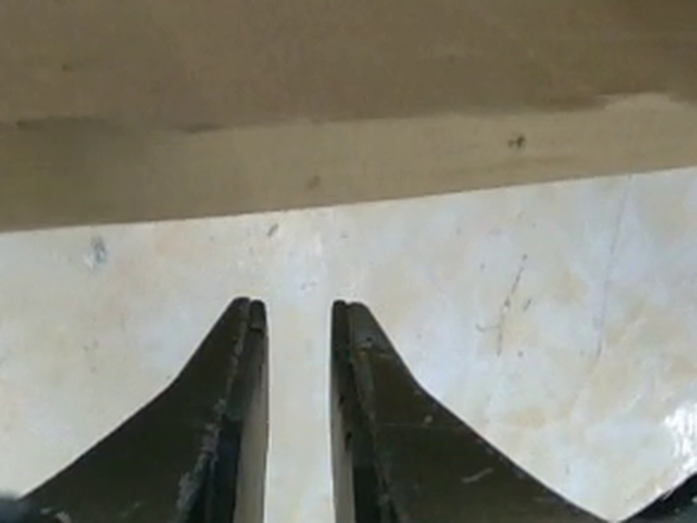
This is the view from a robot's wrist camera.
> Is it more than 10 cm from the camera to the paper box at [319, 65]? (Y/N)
Y
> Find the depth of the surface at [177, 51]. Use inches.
That's 5.4 in.
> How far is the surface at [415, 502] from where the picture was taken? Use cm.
It's roughly 7.9 cm from the lens.
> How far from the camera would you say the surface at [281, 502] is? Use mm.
The depth is 300 mm.
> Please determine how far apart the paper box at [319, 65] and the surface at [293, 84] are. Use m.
0.006 m or so.
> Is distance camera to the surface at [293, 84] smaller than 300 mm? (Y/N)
Y
